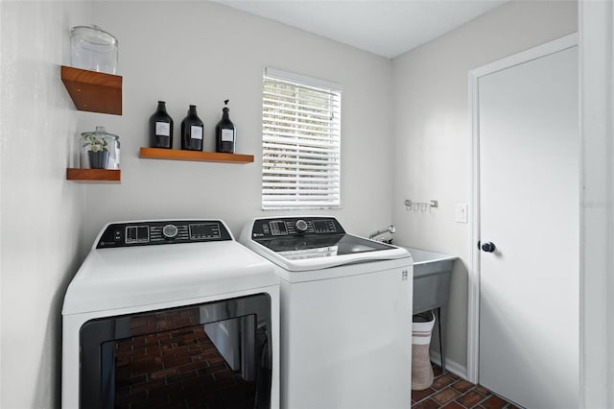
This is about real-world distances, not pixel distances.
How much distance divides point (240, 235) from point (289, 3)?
1506mm

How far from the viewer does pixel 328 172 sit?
2.60 meters

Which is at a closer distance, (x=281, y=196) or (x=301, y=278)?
(x=301, y=278)

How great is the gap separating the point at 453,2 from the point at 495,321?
2.02 m

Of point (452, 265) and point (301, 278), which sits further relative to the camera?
point (452, 265)

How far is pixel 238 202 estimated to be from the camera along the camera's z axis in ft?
7.19

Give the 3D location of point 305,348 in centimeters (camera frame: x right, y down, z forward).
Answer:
(-1, 62, 142)

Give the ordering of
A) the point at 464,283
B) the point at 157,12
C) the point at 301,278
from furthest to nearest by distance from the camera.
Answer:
1. the point at 464,283
2. the point at 157,12
3. the point at 301,278

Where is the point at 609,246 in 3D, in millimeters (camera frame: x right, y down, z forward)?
(283, 39, 312)

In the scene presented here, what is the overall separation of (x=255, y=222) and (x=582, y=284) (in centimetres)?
188

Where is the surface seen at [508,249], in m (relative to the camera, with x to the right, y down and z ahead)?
(1.25, 0.28, 2.06)

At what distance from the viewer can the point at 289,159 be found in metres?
2.41

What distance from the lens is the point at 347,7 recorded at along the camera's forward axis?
2.13 meters

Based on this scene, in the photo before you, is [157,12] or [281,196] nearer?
[157,12]

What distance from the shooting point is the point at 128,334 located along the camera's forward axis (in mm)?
1119

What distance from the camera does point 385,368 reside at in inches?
65.4

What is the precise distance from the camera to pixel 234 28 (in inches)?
85.3

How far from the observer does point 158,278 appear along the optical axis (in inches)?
46.3

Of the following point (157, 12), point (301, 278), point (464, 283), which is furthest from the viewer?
point (464, 283)

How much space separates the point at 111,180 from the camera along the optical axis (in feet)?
4.24

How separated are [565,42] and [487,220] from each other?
1.06 metres

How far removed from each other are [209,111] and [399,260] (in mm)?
1437

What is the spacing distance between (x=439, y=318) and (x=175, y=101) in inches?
91.6
